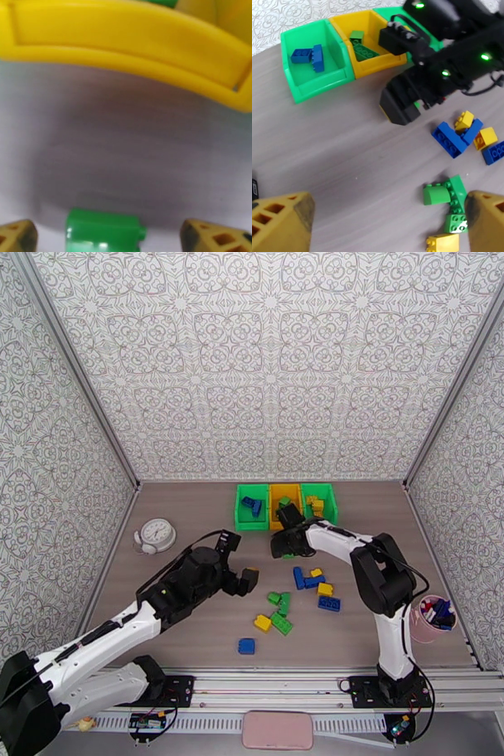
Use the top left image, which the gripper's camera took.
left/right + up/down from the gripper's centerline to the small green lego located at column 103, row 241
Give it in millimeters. left by 6 mm; down by 4 mm
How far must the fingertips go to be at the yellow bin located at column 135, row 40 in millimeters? 88 mm
